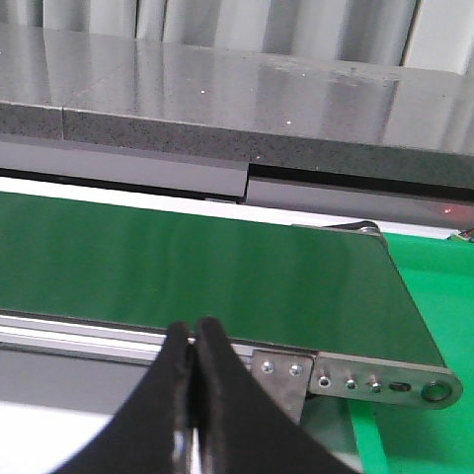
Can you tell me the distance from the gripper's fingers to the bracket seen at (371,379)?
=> Around 0.190 m
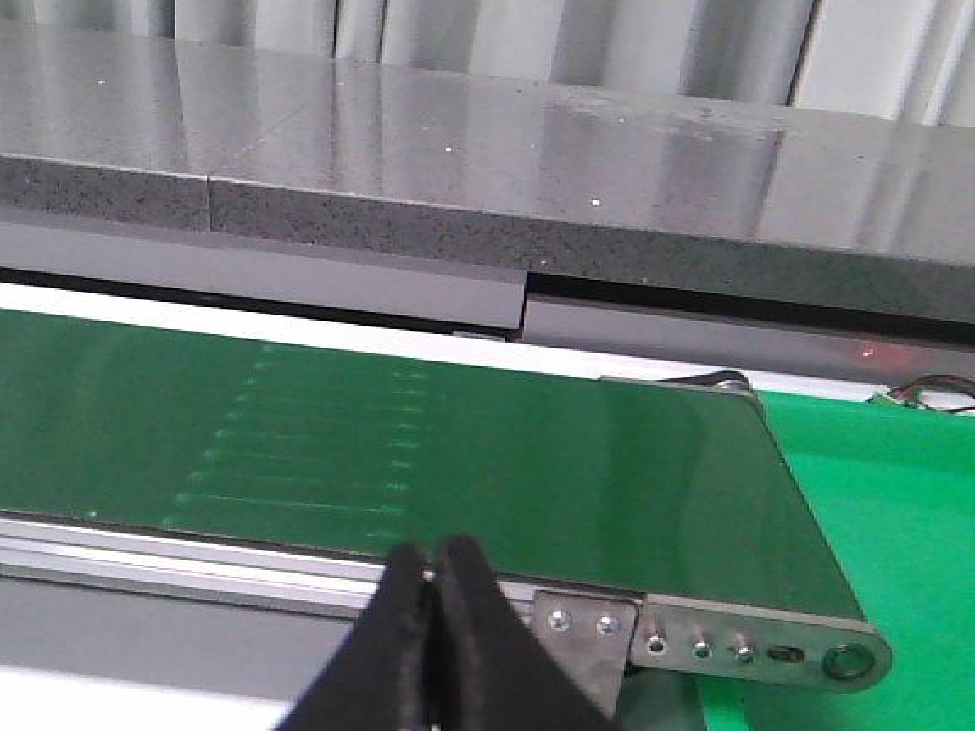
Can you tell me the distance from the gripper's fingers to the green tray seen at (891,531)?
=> Around 0.398 m
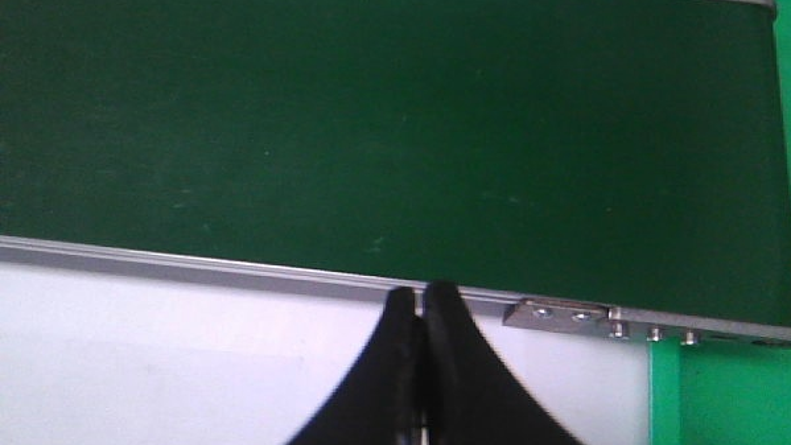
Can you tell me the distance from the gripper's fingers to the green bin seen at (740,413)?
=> Around 0.259 m
